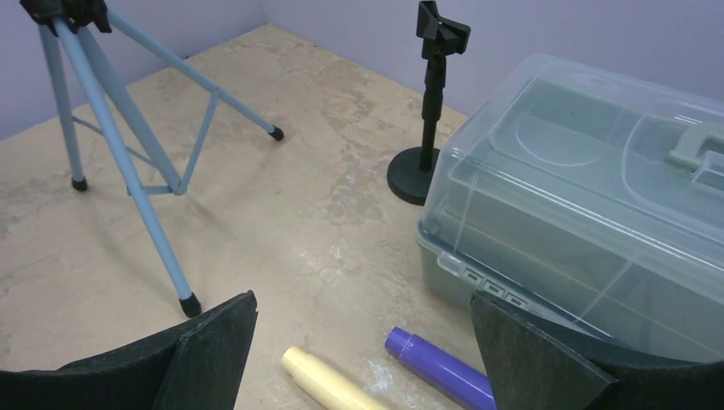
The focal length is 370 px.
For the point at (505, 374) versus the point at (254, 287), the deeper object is the point at (254, 287).
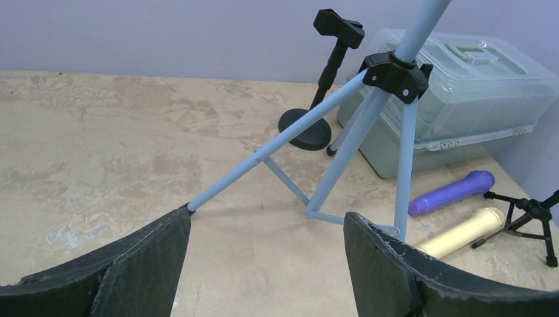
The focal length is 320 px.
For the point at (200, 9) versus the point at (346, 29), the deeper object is the point at (200, 9).
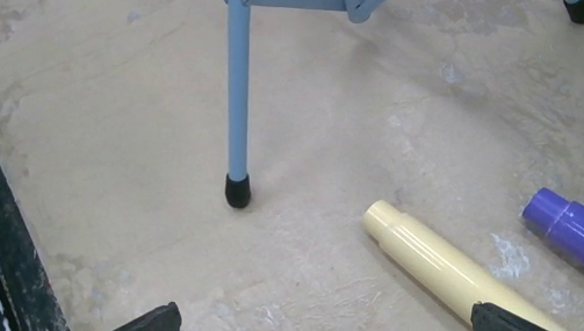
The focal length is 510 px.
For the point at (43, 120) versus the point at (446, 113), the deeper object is the point at (43, 120).
